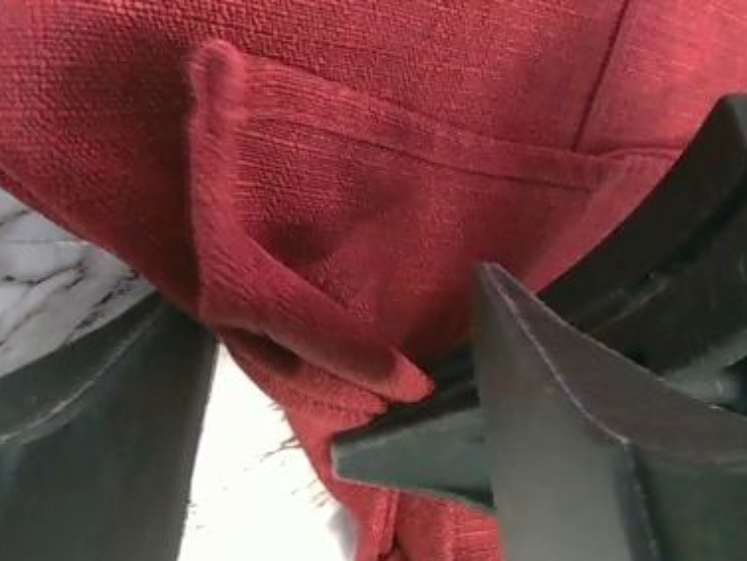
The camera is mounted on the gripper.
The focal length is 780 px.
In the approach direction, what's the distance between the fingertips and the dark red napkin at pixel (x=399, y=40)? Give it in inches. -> 1.5
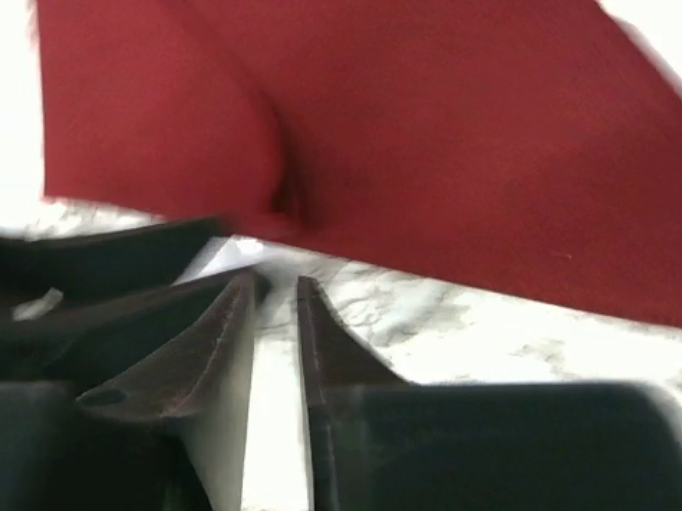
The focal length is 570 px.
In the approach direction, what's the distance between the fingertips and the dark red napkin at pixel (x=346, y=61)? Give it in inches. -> 6.1
